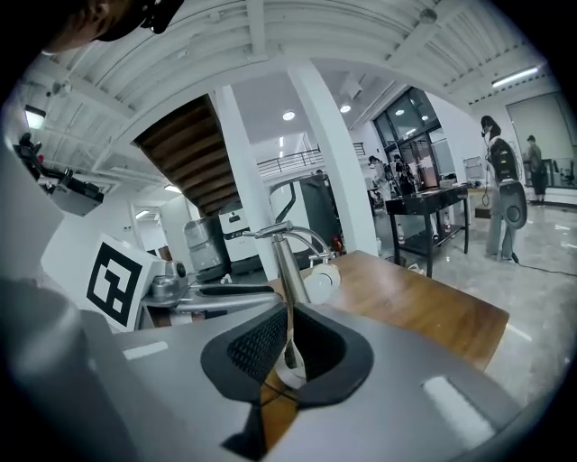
1. Please report how much more distance separates the camera from point (360, 136) than from the pole at (287, 290).
4.65 meters
2. Please report the distance between the lens and point (273, 145).
5.15 meters
3. I want to know how far point (398, 254) is from the camera.
1.22 meters
4. Of the two, point (273, 155) and point (252, 229), which one is farther back?
Point (273, 155)
